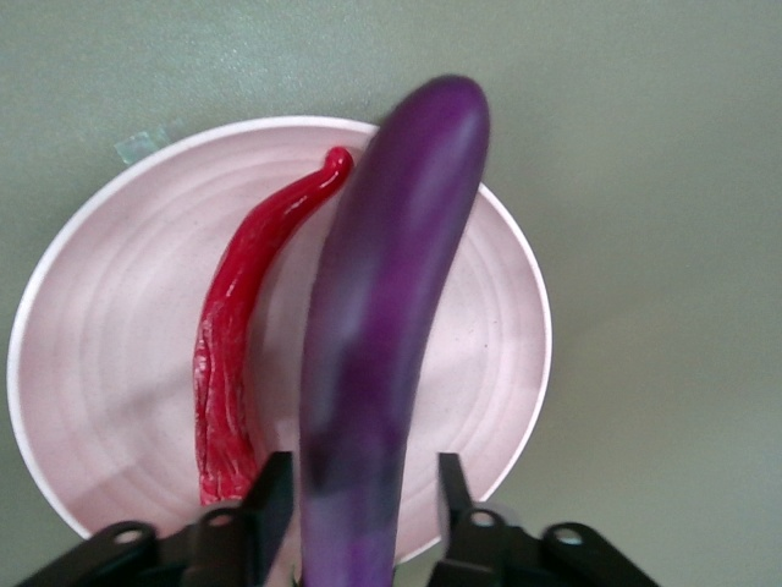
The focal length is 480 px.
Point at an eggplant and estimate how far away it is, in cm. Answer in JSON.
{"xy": [408, 196], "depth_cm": 16.0}
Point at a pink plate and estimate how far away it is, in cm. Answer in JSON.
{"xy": [104, 327], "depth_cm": 16.9}
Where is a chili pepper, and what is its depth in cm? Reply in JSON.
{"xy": [226, 457], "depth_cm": 17.3}
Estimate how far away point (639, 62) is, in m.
0.204
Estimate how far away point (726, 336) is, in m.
0.268
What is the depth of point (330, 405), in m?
0.166
